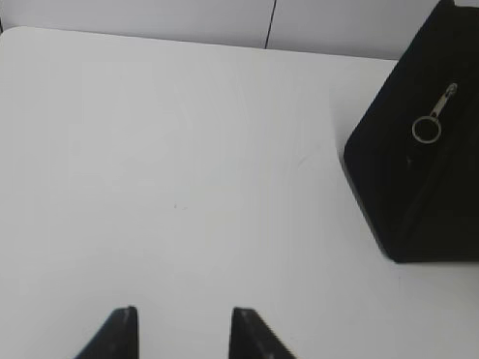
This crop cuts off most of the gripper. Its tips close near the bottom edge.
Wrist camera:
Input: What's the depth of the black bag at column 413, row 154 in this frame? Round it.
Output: 0.42 m
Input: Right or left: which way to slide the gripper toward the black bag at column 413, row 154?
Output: right
